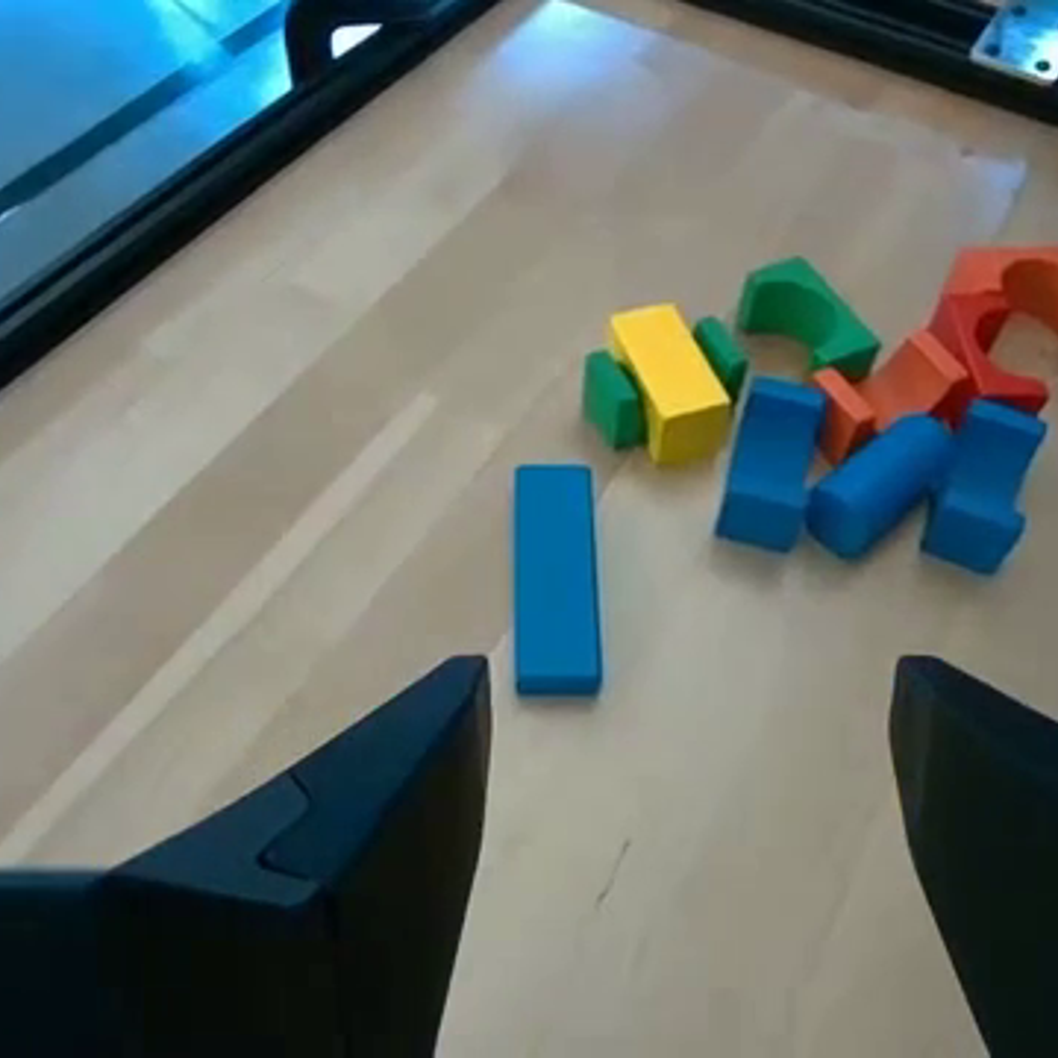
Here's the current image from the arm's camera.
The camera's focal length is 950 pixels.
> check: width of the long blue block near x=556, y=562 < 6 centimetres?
yes
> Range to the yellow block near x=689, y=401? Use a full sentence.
The camera depth at the yellow block near x=689, y=401 is 37.1 centimetres.
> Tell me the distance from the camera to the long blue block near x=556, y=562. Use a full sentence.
The camera is separated from the long blue block near x=556, y=562 by 34.2 centimetres.
